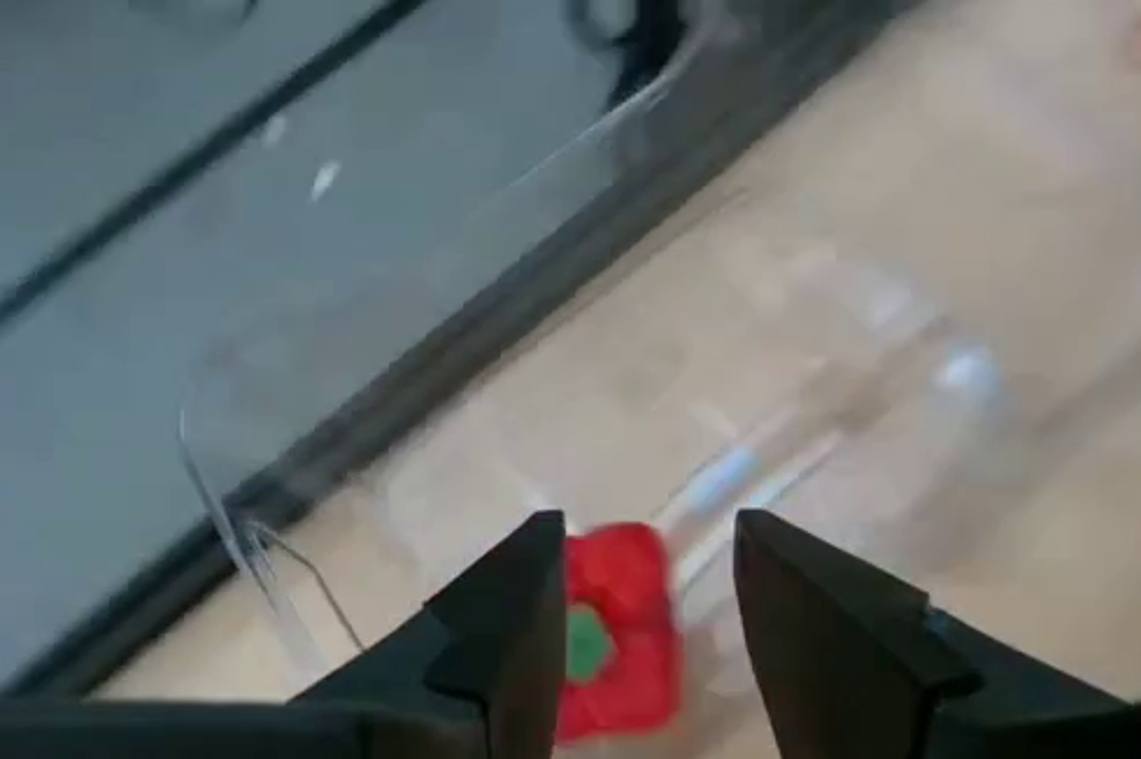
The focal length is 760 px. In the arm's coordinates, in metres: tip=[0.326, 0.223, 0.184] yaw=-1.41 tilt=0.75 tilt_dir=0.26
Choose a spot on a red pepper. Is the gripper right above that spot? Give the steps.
Red pepper: pixel (613, 634)
Where the gripper would land: (657, 646)
Offset right in the picture ≈ -0.013 m
Offset up in the picture ≈ 0.004 m
Picture right, in the arm's axes = (cos(yaw), sin(yaw)) = (cos(-1.41), sin(-1.41)) = (0.160, -0.987)
Picture up, in the arm's axes = (-sin(yaw), cos(yaw)) = (0.987, 0.160)
Move = offset right × picture right + offset up × picture up = -0.013 × (0.160, -0.987) + 0.004 × (0.987, 0.160) = (0.002, 0.013) m
Target = tip + move = (0.326, 0.223) + (0.002, 0.013) = (0.328, 0.236) m
Distance to move = √(0.002² + 0.013²) = 0.013 m
Lined up (within 0.02 m)? 0.013 < 0.02, so yes
